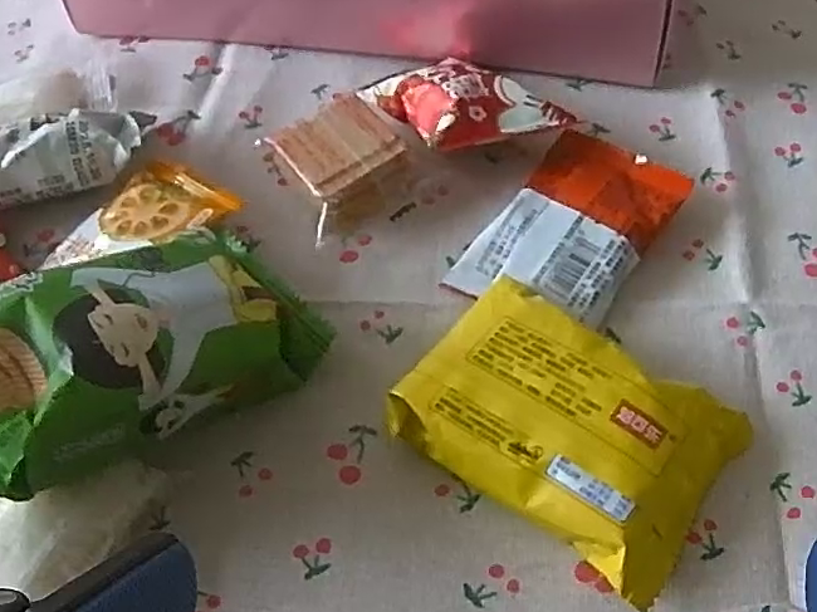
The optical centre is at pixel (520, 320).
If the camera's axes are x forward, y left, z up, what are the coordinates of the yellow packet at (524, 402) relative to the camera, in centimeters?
24.6, -0.5, -2.3
